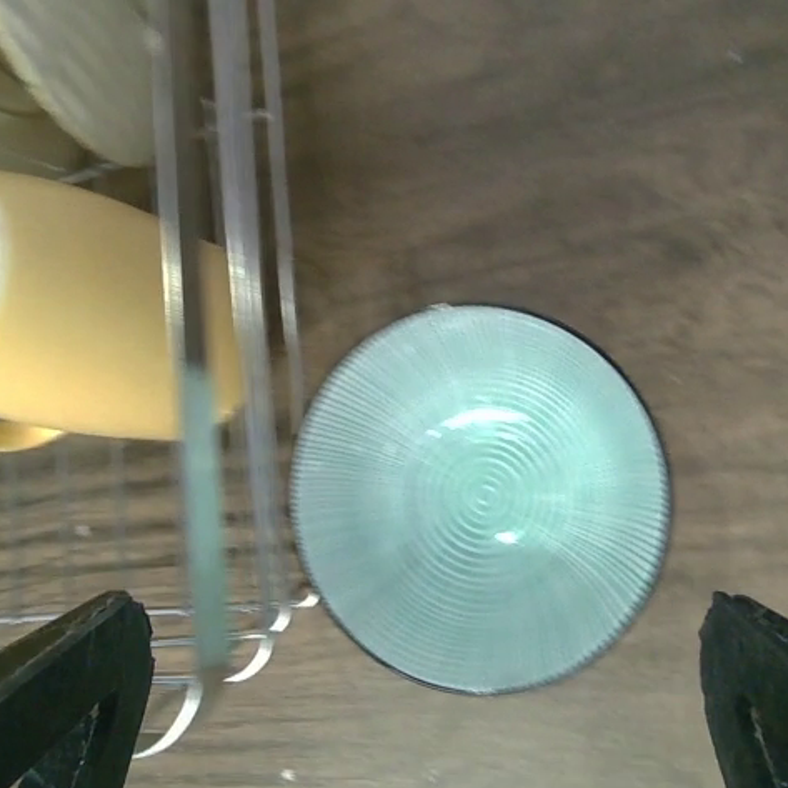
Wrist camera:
the plate at pixel (482, 475), width
Answer in m. Answer: 0.111 m
How far from the camera would you say the yellow mug at pixel (27, 320) is? Answer in m. Answer: 0.164 m
How far apart, point to point, are the plate at pixel (482, 475) and the yellow mug at pixel (27, 320)? Answer in m. Answer: 0.145 m
